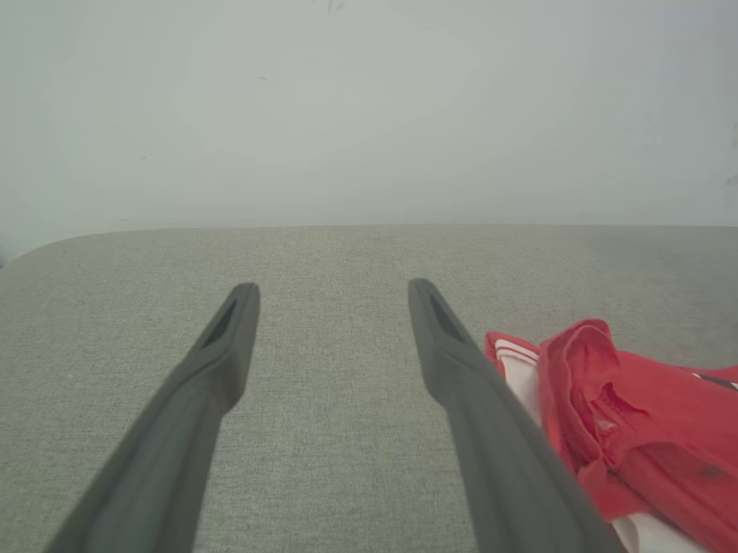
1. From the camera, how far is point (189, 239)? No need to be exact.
I'd say 0.45 m.
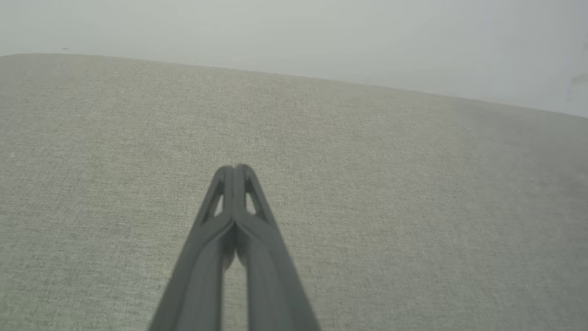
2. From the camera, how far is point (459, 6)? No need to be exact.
I'd say 0.61 m.
